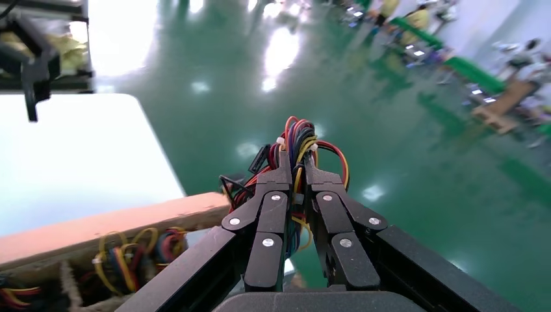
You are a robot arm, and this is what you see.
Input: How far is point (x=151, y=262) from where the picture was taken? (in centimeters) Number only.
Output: 41.7
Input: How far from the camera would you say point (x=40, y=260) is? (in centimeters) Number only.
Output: 36.1
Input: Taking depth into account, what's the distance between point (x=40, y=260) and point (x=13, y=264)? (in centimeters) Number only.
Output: 2.5
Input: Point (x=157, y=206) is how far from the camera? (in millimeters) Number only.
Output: 489
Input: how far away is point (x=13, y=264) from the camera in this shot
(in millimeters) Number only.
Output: 344
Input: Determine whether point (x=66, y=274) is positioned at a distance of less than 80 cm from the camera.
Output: Yes.
